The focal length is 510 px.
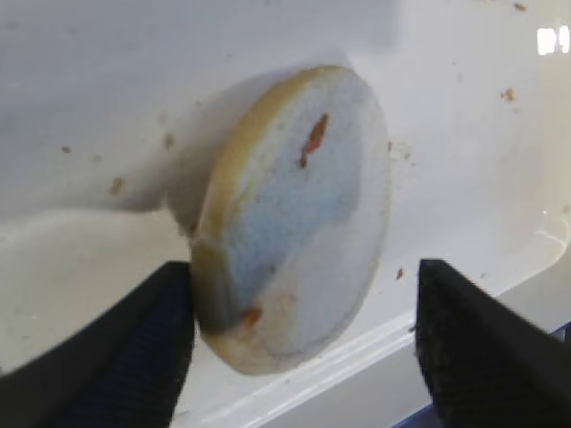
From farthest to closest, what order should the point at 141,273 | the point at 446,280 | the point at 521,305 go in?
the point at 521,305, the point at 141,273, the point at 446,280

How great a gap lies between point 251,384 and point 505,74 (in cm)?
15.3

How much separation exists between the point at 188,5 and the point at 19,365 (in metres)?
0.121

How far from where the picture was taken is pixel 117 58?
137 millimetres

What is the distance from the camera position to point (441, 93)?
0.588ft

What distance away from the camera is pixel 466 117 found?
18.8 centimetres

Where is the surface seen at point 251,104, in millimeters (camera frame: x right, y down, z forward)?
(-11, -34, 156)

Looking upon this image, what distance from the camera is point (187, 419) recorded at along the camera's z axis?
7.86 inches

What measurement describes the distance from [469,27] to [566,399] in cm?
14.3

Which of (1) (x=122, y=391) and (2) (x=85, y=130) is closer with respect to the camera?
(1) (x=122, y=391)

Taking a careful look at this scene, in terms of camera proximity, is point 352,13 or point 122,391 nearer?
point 122,391

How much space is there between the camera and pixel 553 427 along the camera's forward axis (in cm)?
6.1

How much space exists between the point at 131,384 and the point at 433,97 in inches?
5.52

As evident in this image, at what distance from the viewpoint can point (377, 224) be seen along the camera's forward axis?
177mm

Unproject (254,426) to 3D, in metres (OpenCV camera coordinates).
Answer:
(-0.012, 0.086, 0.214)

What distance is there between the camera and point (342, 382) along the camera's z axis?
0.221 m

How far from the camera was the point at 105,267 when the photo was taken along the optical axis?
0.531 feet

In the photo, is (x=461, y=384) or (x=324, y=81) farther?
(x=324, y=81)

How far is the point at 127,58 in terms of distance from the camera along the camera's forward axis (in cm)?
13.8

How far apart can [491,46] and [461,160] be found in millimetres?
43

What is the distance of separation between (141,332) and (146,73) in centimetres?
8.0

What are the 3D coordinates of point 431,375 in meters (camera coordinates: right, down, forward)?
(0.032, 0.035, 0.112)

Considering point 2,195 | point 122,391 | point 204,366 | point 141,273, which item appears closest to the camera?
point 122,391
